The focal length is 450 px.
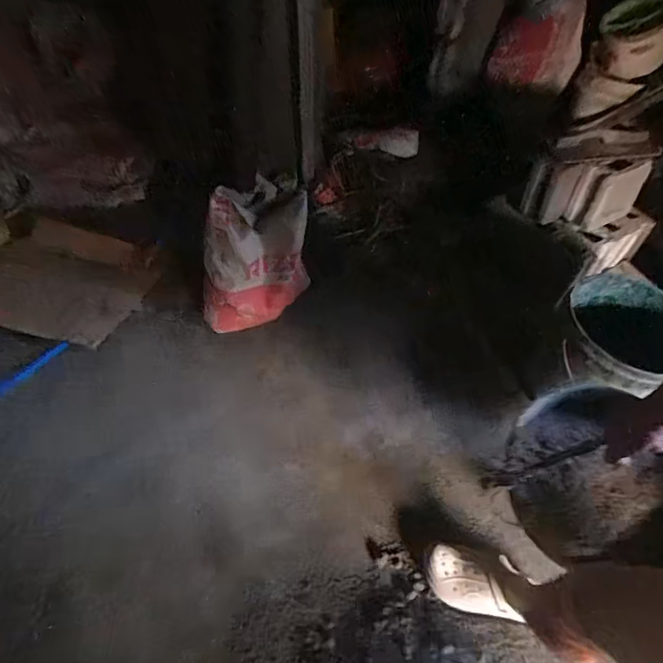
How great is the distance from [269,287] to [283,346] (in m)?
0.213

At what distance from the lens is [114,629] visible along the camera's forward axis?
0.941 m

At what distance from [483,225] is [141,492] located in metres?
1.295

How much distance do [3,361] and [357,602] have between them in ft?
3.465

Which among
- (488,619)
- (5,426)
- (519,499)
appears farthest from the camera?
(5,426)

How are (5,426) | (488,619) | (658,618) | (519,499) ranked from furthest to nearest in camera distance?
(5,426) → (488,619) → (519,499) → (658,618)

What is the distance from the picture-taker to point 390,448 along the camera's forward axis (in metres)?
1.234

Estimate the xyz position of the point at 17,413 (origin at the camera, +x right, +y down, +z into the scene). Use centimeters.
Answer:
(-77.1, 20.2, 111.7)

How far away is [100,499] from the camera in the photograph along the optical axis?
113.2 centimetres

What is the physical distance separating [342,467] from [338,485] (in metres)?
0.048

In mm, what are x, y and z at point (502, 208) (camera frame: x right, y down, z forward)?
(549, -395, 1461)

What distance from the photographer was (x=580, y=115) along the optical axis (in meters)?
1.880

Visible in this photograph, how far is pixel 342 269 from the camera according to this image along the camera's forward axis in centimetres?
152.1

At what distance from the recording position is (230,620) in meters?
0.979

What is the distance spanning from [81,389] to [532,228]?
142.7 centimetres

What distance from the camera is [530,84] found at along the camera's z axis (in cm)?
173.6

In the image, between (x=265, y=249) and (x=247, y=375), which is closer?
(x=265, y=249)

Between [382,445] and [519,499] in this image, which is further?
[382,445]

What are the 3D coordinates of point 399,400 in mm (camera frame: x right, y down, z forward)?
(204, 206, 1364)

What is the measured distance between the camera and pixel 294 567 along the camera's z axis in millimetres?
1040

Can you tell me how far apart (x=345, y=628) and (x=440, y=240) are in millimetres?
1156

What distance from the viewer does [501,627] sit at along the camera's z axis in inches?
37.22

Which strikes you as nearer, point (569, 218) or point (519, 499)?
point (519, 499)
